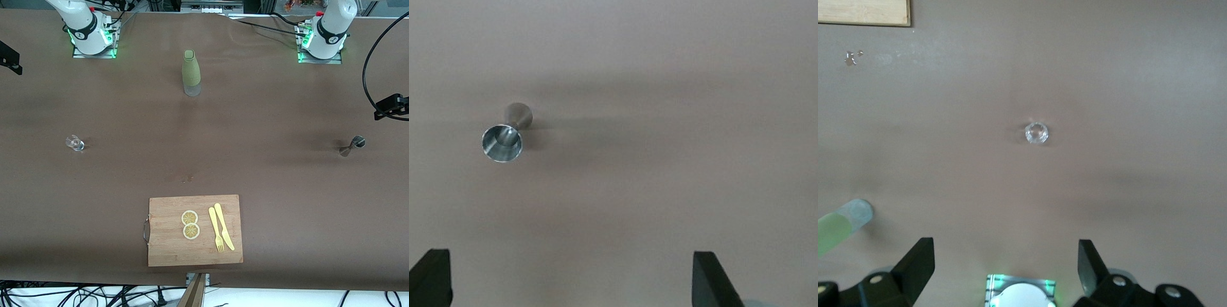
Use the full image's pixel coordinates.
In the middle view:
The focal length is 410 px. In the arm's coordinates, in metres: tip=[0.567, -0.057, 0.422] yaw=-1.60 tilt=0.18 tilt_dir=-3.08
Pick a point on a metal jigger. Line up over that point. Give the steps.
Metal jigger: pixel (503, 139)
Where the gripper would land: (587, 64)
Offset right in the picture: about -0.100 m
Offset up in the picture: about -0.068 m
Picture right, in the arm's axes = (cos(yaw), sin(yaw)) = (cos(-1.60), sin(-1.60)) = (-0.029, -1.000)
Picture up, in the arm's axes = (-sin(yaw), cos(yaw)) = (1.000, -0.029)
Move = offset right * picture right + offset up * picture up = -0.100 * (-0.029, -1.000) + (-0.068) * (1.000, -0.029) = (-0.065, 0.102) m
New position = tip + move = (0.567, -0.057) + (-0.065, 0.102) = (0.502, 0.045) m
Distance to move = sqrt((-0.065)^2 + 0.102^2) = 0.121 m
Lined up to begin with (within 0.02 m)? 0.121 >= 0.02, so no
